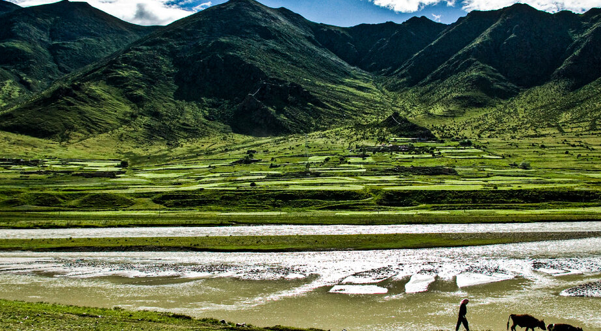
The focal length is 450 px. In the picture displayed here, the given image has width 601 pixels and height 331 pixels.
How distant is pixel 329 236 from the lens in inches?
2607

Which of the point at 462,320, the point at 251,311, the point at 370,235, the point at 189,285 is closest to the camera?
the point at 462,320

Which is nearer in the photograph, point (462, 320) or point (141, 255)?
point (462, 320)

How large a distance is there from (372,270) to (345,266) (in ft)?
10.6

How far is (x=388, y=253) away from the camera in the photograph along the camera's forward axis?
180 feet

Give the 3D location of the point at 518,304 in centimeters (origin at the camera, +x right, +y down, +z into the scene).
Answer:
(1607, 1029, 3377)

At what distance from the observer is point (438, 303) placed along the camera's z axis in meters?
34.5

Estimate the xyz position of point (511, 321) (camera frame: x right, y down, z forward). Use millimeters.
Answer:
(13856, 10256, 30024)

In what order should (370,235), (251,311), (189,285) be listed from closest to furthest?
(251,311)
(189,285)
(370,235)

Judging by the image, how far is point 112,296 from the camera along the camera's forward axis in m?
37.3

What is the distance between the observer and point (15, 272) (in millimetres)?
47475

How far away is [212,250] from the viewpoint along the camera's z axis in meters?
58.6

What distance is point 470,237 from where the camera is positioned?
64.2 m

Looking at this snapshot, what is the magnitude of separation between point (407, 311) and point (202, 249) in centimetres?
3365

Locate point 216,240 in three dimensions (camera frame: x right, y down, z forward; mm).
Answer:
(-12122, 10836, 65017)

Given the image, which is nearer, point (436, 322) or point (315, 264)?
point (436, 322)

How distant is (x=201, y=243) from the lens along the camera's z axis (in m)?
62.5

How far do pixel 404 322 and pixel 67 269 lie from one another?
3733 cm

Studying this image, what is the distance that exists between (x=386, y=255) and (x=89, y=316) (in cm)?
3471

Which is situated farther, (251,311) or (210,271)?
(210,271)

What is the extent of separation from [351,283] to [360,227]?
3534 centimetres

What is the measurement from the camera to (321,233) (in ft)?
229

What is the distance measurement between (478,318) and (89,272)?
38.1m
